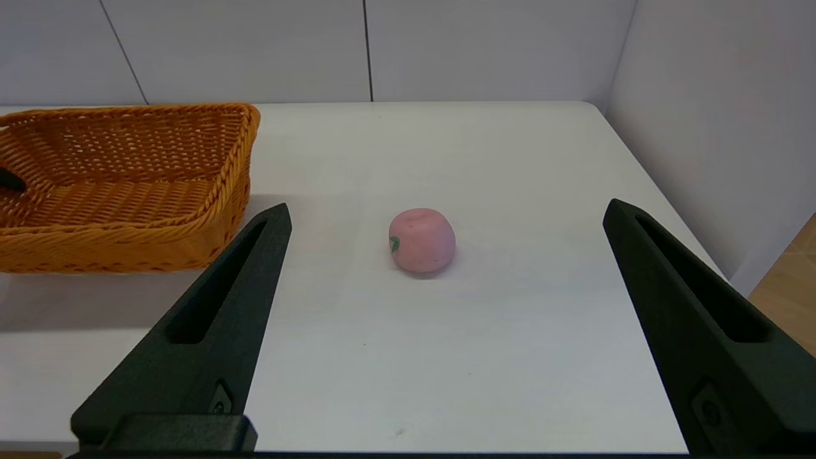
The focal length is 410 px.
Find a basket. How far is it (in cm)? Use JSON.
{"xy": [127, 192], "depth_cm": 48.5}
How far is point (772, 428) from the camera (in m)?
0.062
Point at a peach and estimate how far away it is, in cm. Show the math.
Pixel: (421, 241)
Endpoints: (422, 208), (422, 276)
Span in the image = 276 - 208 = 68 px
Physical span: about 6.4 cm
Distance = focal length * physical span / span in the image = 410 * 6.4 / 68 = 38.6 cm
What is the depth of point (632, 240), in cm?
10.7
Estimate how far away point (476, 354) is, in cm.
33.1
